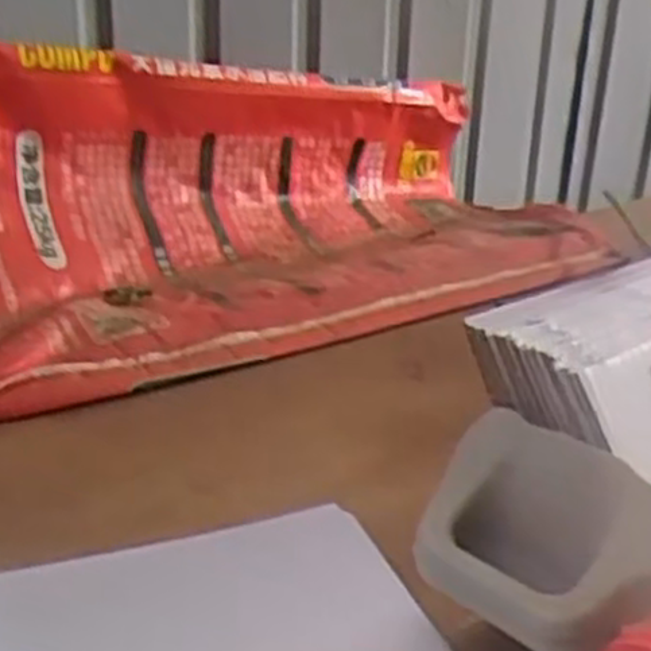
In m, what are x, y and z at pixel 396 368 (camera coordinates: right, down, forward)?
(0.053, 0.032, 0.787)

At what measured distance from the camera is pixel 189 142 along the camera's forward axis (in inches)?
40.60

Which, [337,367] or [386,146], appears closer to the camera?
[337,367]

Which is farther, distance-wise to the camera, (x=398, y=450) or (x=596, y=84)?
(x=596, y=84)

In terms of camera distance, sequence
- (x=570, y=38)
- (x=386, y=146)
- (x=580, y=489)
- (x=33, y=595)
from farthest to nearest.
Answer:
(x=570, y=38) > (x=386, y=146) > (x=33, y=595) > (x=580, y=489)

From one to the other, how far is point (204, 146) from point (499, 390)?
615mm

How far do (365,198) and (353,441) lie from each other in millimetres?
538

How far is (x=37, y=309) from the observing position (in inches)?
34.04

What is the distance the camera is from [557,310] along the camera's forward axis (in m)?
0.516

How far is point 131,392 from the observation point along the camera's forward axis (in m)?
0.737

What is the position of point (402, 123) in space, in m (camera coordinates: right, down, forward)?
(0.085, -0.224, 1.181)

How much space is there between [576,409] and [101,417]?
1.170 feet

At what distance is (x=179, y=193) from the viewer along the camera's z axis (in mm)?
1032

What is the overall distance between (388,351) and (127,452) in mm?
239

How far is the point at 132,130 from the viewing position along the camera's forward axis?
39.12 inches

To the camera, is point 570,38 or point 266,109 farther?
point 570,38

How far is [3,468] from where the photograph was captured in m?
0.642

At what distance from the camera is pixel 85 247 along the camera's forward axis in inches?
37.10

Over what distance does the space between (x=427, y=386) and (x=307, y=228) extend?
1.252 feet

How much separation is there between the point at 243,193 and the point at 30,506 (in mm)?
534

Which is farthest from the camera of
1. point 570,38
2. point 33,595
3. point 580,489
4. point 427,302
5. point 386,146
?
point 570,38

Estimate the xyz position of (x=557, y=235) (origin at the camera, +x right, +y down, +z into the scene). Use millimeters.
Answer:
(225, -87, 1041)

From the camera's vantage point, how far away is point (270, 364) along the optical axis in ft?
2.553
